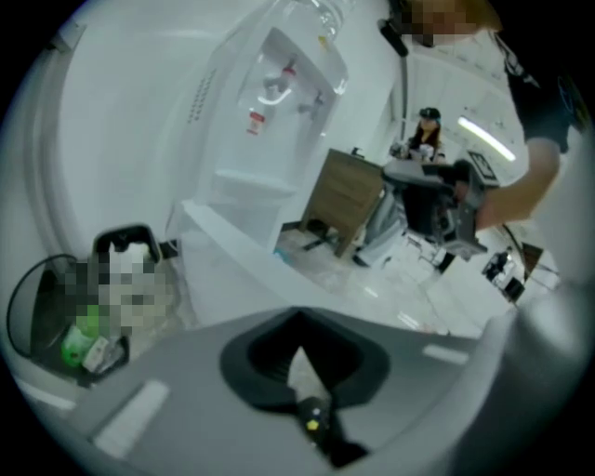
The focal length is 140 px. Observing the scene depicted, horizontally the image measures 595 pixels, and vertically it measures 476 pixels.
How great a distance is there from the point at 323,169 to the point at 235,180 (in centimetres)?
94.4

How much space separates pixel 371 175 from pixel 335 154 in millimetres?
313

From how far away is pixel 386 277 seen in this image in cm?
115.8

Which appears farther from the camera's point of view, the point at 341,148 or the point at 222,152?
the point at 341,148

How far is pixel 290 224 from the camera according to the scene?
3.748 ft

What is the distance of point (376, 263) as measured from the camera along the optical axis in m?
1.15

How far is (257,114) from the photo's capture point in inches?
8.33

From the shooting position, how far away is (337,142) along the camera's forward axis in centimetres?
97.0

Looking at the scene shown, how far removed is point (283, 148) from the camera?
0.995 ft

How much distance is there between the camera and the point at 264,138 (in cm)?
25.5

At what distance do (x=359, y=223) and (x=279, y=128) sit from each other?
86.2 cm

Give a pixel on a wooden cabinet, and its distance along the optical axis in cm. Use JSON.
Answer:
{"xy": [348, 199], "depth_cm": 97.2}

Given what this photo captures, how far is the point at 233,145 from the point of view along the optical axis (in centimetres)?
21.4

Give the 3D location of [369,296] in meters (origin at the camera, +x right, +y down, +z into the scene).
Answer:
(0.479, 0.393, 0.851)

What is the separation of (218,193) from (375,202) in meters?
1.00

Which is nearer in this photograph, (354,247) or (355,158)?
(355,158)

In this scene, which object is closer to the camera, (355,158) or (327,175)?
(355,158)

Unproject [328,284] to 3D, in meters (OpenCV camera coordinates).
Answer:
(0.177, 0.278, 0.799)
